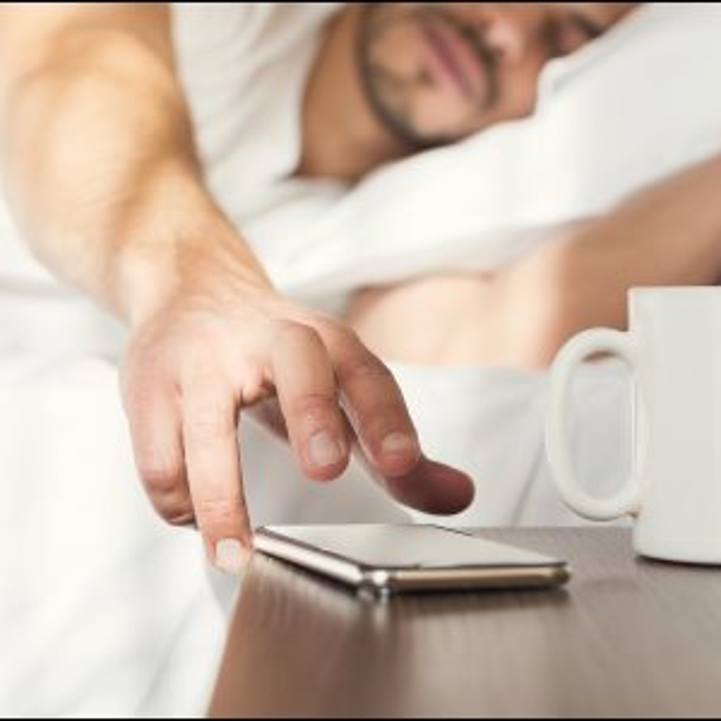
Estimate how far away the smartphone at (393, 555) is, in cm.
55.5
